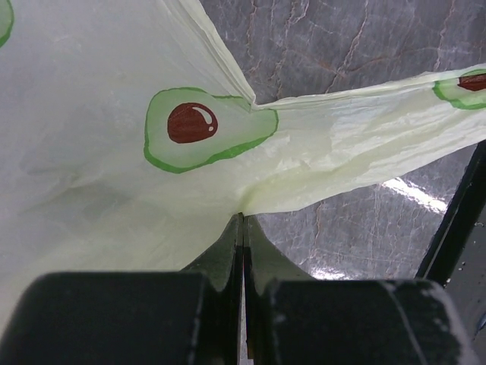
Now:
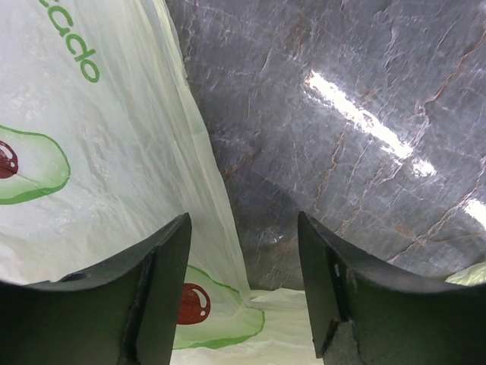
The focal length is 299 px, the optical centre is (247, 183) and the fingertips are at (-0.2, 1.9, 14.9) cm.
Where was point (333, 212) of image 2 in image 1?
[265, 56]
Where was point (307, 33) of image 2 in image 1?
out of view
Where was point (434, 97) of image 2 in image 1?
out of view
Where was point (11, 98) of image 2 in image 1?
out of view
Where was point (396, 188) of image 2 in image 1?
[309, 25]
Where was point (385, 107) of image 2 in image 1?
out of view
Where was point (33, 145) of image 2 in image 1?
out of view
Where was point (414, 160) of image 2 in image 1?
out of view
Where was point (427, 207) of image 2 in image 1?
[337, 40]
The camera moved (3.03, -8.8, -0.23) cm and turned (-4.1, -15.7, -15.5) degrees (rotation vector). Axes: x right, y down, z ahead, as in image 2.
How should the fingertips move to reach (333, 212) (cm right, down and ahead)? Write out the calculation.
In image 1: (265, 56)
Lens distortion: small
Without the rotation = (265, 56) rotated by (4.1, 15.7, 15.5) degrees = (393, 42)
Parallax in y = 42 - 212 = -170 px
Pixels from centre = 42 - 183 = -141 px
Depth = (focal length · move down - pixels from centre · move ahead) / parallax = (299 · (-8.8) - (-141) · (-0.23)) / (-170) = (-2631.2 - 32.43) / (-170) = -2663.63 / (-170) = 15.7 cm
Right of the camera = (x - centre x) · depth / focal length = (333 - 247) · 15.7 / 299 = 4.5 cm
Down from the camera = (y - centre y) · depth / focal length = (212 - 183) · 15.7 / 299 = 1.5 cm
From the fingertips = (right, down, depth) - fingertips = (4.5, 1.5, 15.7) - (-0.2, 1.9, 14.9) = (4.7, -0.4, 0.8) cm
If I closed now, would that point be between the fingertips? maybe
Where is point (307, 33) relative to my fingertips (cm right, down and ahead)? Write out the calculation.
In image 1: out of view, so can't triangulate
Depth by eye ≈ 13.1 cm
Right of the camera = (x - centre x) · depth / focal length = (307 - 247) · 13.1 / 299 = 2.6 cm
Down from the camera = (y - centre y) · depth / focal length = (33 - 183) · 13.1 / 299 = -6.6 cm
From the fingertips = (right, down, depth) - fingertips = (2.6, -6.6, 13.1) - (-0.2, 1.9, 14.9) = (2.8, -8.5, -1.8) cm
If I closed now, would that point be between the fingertips? no
